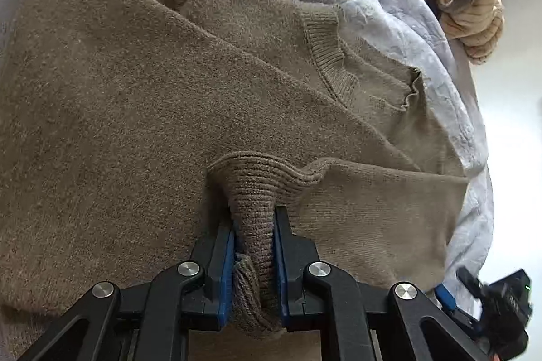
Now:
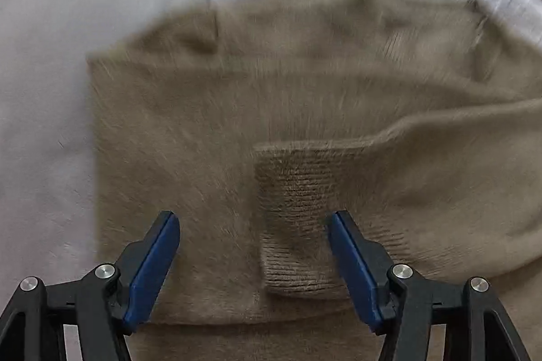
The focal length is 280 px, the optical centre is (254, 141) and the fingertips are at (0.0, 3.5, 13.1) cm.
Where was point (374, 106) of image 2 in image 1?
[309, 129]
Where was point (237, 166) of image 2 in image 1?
[165, 141]
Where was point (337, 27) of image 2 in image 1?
[299, 42]
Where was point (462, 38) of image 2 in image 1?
[392, 100]
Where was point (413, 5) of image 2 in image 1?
[364, 54]
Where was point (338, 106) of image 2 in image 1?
[280, 117]
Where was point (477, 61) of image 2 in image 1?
[397, 124]
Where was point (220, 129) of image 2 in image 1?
[157, 91]
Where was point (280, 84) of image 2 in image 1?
[234, 71]
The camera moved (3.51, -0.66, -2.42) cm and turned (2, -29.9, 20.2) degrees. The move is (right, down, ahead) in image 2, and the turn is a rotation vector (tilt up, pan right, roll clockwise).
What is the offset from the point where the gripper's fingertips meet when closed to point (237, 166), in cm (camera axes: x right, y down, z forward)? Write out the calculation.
Match in image 1: (165, 141)
Lens distortion: small
Without the rotation = (165, 141) rotated by (-2, 29.9, -20.2) degrees = (319, 155)
Disparity in x = 319 − 237 = 82 px
Pixels from centre = 319 − 254 = 65 px
Depth = (focal length × move right − pixels from centre × move ahead) / disparity = (280 × 3.51 − 65 × (-2.42)) / 82 = (982.8 − (-157.3)) / 82 = 1140.1 / 82 = 13.9 cm
Right of the camera = (x − centre x) × depth / focal length = (237 − 254) × 13.9 / 280 = -0.8 cm
Down from the camera = (y − centre y) × depth / focal length = (166 − 141) × 13.9 / 280 = 1.2 cm
From the fingertips = (right, down, depth) − fingertips = (-0.8, 1.2, 13.9) − (0.0, 3.5, 13.1) = (-0.8, -2.3, 0.8) cm
Would the fingertips close on that exact spot? no
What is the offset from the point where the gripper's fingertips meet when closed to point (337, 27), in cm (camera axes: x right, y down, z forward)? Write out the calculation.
Match in image 1: (299, 42)
Lens distortion: too large to triangulate
Estimated depth ≈ 17.0 cm
Right of the camera ≈ 5.5 cm
Down from the camera ≈ -7.6 cm
From the fingertips = (right, down, depth) − fingertips = (5.5, -7.6, 17.0) − (0.0, 3.5, 13.1) = (5.5, -11.1, 3.9) cm
Would the fingertips close on that exact spot? no
